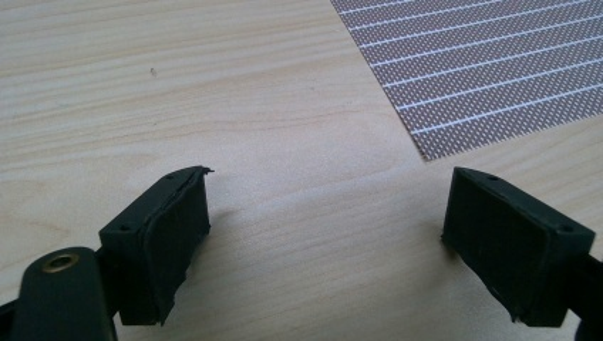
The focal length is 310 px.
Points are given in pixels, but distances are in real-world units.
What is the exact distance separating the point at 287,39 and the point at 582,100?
12.9 cm

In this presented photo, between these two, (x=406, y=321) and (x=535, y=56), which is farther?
(x=535, y=56)

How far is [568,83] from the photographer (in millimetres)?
132

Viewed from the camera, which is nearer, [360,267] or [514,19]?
[360,267]

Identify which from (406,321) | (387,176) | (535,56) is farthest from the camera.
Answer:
(535,56)

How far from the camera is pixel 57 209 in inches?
4.14

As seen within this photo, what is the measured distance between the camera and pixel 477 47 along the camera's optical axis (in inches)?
5.60

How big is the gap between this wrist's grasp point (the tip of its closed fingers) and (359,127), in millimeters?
29

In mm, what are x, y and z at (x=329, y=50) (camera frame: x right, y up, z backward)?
(13, 55, -142)

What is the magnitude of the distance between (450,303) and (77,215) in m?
0.124

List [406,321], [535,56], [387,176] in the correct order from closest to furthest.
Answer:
[406,321] → [387,176] → [535,56]

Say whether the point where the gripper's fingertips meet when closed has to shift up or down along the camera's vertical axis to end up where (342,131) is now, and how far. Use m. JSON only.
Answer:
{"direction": "up", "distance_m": 0.023}

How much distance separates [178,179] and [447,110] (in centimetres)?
10.5

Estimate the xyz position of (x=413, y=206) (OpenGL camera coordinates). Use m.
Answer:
(0.038, -0.012, -0.106)

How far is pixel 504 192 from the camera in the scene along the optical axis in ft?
0.235

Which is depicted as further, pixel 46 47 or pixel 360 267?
pixel 46 47

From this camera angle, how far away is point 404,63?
13.8 centimetres

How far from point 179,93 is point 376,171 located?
0.285 ft

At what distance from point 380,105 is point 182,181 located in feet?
0.275

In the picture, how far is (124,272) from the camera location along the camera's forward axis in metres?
0.062

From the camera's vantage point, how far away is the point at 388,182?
110 mm

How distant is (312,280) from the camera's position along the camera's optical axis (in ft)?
0.309

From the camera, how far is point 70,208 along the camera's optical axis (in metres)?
0.106

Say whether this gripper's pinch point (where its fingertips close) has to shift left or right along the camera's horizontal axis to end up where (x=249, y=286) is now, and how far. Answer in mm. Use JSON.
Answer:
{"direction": "left", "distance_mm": 25}

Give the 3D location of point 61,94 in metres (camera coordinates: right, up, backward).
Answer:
(-0.102, 0.032, -0.130)

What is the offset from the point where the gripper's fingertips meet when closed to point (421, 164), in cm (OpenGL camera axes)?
(3.5, 1.0, 0.0)

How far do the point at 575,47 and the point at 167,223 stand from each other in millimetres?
186
